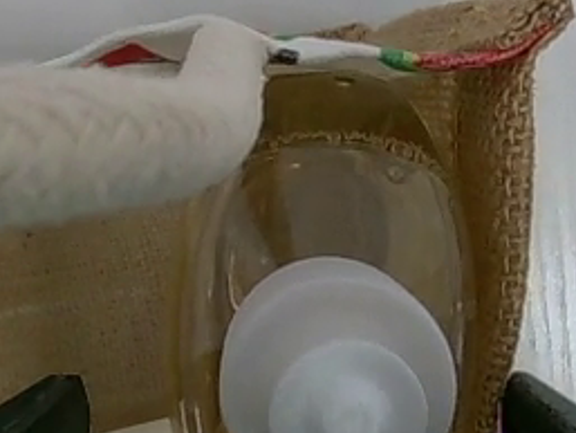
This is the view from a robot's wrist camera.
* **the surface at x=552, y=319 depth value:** 289 mm.
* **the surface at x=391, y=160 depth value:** 134 mm.
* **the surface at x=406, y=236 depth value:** 131 mm.
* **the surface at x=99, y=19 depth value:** 277 mm.
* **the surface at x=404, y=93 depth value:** 138 mm.
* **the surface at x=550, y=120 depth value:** 286 mm.
